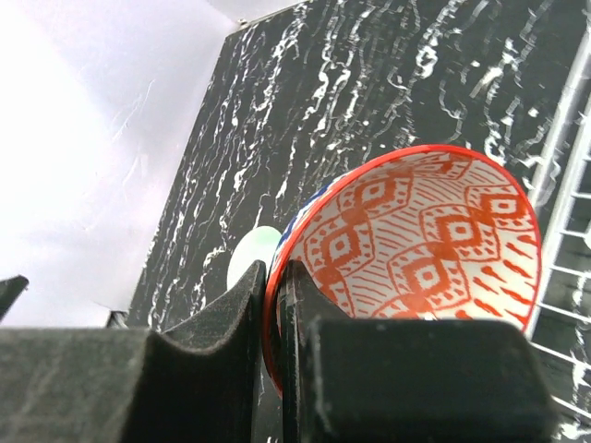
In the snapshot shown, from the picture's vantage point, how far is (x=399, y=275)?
19.5 centimetres

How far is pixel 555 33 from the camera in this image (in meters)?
0.328

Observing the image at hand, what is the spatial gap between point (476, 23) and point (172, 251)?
0.621 m

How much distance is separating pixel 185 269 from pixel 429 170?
587 millimetres

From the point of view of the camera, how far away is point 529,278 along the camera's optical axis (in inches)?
6.77

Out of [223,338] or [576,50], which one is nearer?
[223,338]

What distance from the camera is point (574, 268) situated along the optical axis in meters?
0.269

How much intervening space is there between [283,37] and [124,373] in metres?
0.732

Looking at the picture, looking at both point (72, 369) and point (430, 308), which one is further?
point (430, 308)

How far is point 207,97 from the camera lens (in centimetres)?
82.5

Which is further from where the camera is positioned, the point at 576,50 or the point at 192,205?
the point at 192,205

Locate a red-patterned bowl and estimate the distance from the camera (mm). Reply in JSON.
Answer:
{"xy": [416, 240], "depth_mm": 188}

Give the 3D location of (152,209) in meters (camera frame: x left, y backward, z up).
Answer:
(0.332, -0.838, 0.037)

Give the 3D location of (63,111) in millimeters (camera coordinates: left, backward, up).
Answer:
(445, -686, 217)

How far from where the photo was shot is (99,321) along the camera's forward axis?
81.4 cm

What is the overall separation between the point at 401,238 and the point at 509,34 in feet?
1.007

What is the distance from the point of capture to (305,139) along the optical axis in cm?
53.6

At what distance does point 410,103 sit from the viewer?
420 mm
